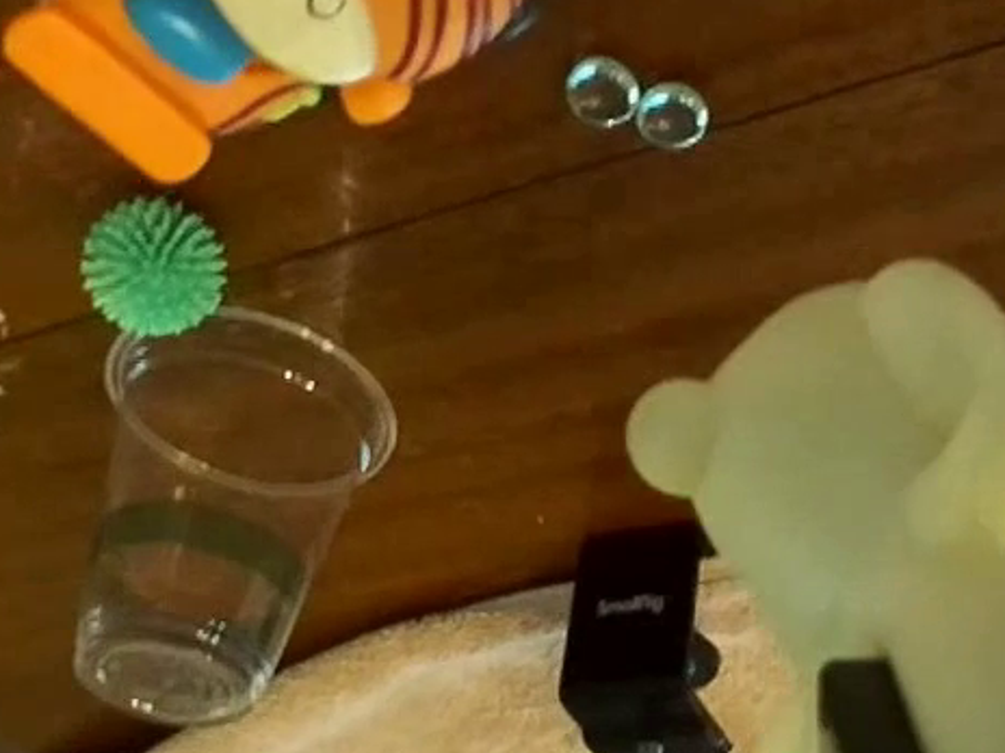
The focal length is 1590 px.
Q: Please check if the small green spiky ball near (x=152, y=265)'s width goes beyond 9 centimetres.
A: no
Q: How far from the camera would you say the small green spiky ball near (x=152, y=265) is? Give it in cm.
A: 43.9
